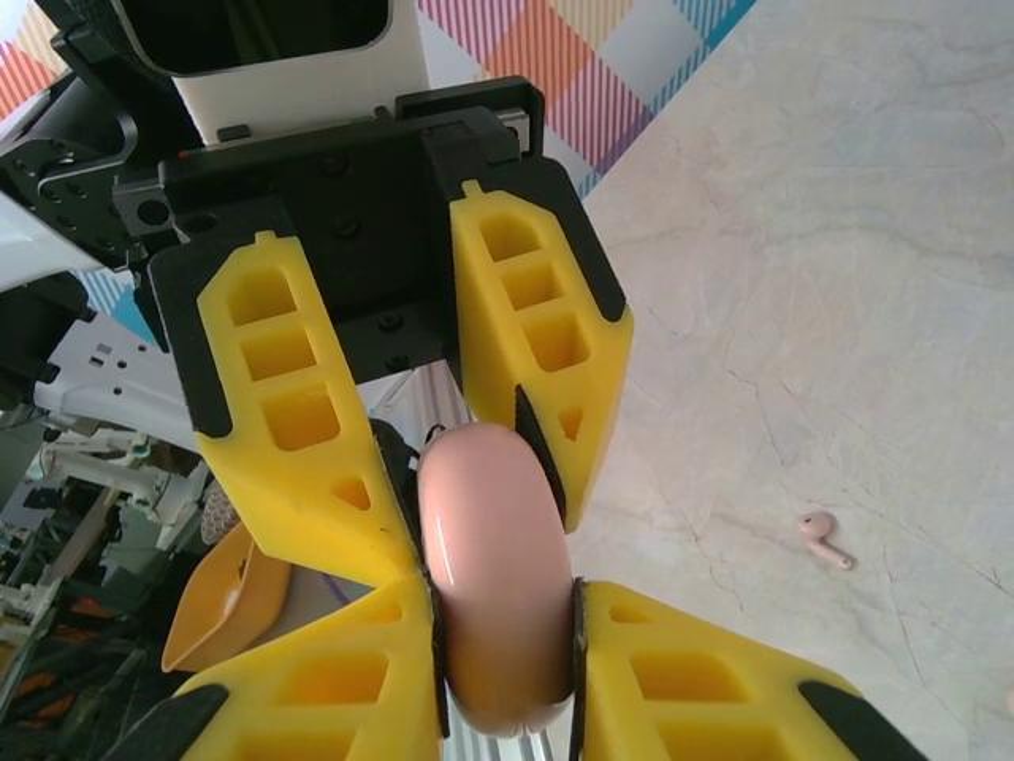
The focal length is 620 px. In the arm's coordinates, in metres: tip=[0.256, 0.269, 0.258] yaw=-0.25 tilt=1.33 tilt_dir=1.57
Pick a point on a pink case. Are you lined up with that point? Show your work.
Pink case: at (491, 573)
Where the gripper would land if lowered straight down: (509, 617)
Offset right in the picture ≈ 0.009 m, ignoring height (the point only appears left of the landing spot because of the viewpoint)
Offset up in the picture ≈ -0.001 m
Picture right, in the arm's axes = (cos(yaw), sin(yaw)) = (cos(-0.25), sin(-0.25)) = (0.969, -0.247)
Picture up, in the arm's axes = (-sin(yaw), cos(yaw)) = (0.247, 0.969)
Move = offset right × picture right + offset up × picture up = 0.009 × (0.969, -0.247) + (-0.001) × (0.247, 0.969) = (0.008, -0.003) m
New position = tip + move = (0.256, 0.269) + (0.008, -0.003) = (0.264, 0.266) m
Distance to move = √(0.008² + (-0.003)²) = 0.009 m
Lined up (within 0.02 m)? 0.009 < 0.02, so yes
